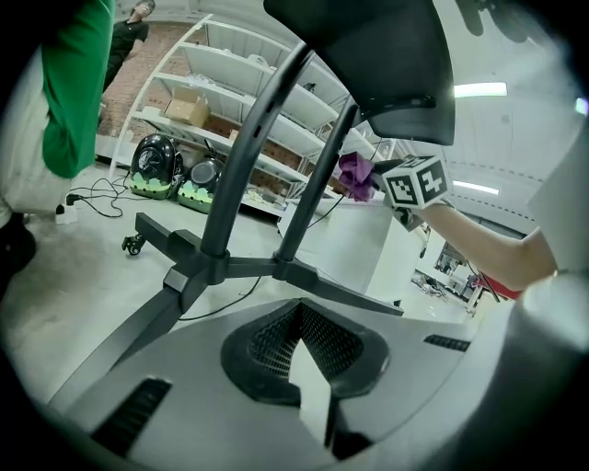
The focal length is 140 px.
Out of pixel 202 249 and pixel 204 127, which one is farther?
pixel 204 127

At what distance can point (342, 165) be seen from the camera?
322 millimetres

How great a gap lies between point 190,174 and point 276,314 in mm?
1074

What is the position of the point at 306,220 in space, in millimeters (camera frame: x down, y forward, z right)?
(-31, 358, 25)

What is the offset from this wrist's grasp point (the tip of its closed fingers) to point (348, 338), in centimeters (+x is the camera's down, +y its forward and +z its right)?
(0.4, -4.8, 2.0)

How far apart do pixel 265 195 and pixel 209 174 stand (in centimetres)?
87.5

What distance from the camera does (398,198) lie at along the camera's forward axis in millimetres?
203

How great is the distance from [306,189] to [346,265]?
1.062 ft

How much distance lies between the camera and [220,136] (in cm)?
93.6

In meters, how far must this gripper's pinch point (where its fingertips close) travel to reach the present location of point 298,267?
0.27

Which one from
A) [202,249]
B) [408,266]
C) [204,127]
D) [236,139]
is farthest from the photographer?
[204,127]

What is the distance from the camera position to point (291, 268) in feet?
1.23

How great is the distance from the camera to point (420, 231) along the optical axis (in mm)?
512

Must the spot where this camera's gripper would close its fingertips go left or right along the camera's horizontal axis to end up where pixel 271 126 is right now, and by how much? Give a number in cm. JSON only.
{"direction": "left", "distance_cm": 5.2}

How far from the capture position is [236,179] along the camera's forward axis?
210 mm

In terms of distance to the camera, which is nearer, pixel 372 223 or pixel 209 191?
pixel 372 223

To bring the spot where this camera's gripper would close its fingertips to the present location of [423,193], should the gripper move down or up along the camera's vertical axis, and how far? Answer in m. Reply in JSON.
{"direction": "up", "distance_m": 0.110}

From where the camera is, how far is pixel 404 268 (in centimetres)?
51.4

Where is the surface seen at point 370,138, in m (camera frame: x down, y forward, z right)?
(-1.553, 1.881, 1.221)

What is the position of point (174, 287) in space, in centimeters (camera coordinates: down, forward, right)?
(7.2, 13.9, -15.8)

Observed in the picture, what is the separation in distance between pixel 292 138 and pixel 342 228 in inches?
52.99

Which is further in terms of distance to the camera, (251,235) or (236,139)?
(251,235)

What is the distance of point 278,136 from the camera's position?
1.49 m

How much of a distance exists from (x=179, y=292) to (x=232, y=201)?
0.16 m

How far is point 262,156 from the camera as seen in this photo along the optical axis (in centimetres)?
112.4

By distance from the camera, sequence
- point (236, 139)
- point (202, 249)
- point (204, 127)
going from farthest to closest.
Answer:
1. point (204, 127)
2. point (202, 249)
3. point (236, 139)

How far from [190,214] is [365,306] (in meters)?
1.00
